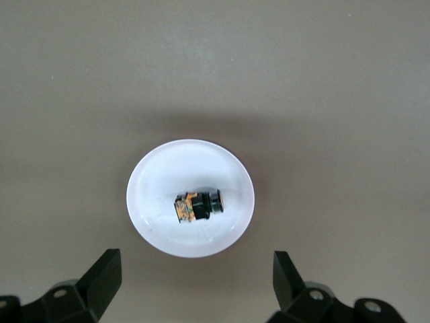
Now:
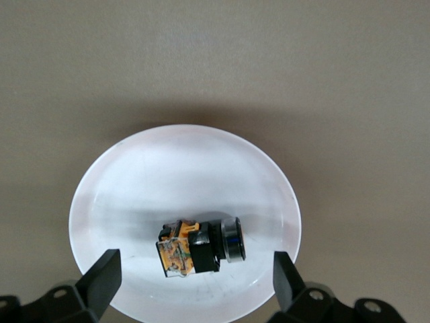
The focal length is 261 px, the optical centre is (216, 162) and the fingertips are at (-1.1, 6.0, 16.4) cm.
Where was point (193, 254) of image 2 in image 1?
[194, 210]
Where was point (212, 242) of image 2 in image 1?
[205, 203]
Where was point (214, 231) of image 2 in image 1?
[205, 197]
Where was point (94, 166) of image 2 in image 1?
[140, 163]
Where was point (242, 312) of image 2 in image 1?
[225, 245]
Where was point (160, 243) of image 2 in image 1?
[176, 203]
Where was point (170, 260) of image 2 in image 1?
[181, 212]
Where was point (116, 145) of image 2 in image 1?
[151, 151]
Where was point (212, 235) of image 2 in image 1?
[204, 199]
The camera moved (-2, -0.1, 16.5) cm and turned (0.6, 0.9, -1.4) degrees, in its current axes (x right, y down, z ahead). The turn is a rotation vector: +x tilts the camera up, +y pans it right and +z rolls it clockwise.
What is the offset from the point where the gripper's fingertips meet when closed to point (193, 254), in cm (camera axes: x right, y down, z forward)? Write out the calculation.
Same point in image 1: (194, 210)
Lens distortion: small
Corrected for the turn = (194, 210) rotated by (-0.6, -0.9, 1.4) degrees = (189, 212)
Shift in y = 212 − 254 = -42 px
Pixels from centre = 212 − 162 = 50 px
Depth = (focal length × move down − pixels from centre × move ahead) ÷ shift = (261 × (-0.1) − 50 × 16.5) ÷ (-42) = (-26.1 − 825) ÷ (-42) = -851.1 ÷ (-42) = 20.3 cm
Right of the camera = (x − centre x) × depth ÷ focal length = (193 − 216) × 20.3 ÷ 261 = -1.8 cm
Down from the camera = (y − centre y) × depth ÷ focal length = (254 − 162) × 20.3 ÷ 261 = 7.2 cm
From the fingertips = (right, down, depth) − fingertips = (-1.8, 7.2, 20.3) − (-1.1, 6.0, 16.4) = (-0.7, 1.2, 3.9) cm
Between the fingers? no
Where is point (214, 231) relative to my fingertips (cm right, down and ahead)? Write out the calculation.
Same point in image 1: (205, 197)
Lens distortion: small
Corrected for the turn = (205, 197) rotated by (-0.6, -0.9, 1.4) degrees = (200, 199)
Shift in y = 199 − 231 = -32 px
Pixels from centre = 199 − 162 = 37 px
Depth = (focal length × move down − pixels from centre × move ahead) ÷ shift = (261 × (-0.1) − 37 × 16.5) ÷ (-32) = (-26.1 − 610.5) ÷ (-32) = -636.6 ÷ (-32) = 19.9 cm
Right of the camera = (x − centre x) × depth ÷ focal length = (214 − 216) × 19.9 ÷ 261 = -0.2 cm
Down from the camera = (y − centre y) × depth ÷ focal length = (231 − 162) × 19.9 ÷ 261 = 5.3 cm
From the fingertips = (right, down, depth) − fingertips = (-0.2, 5.3, 19.9) − (-1.1, 6.0, 16.4) = (0.9, -0.7, 3.5) cm
Between the fingers? no
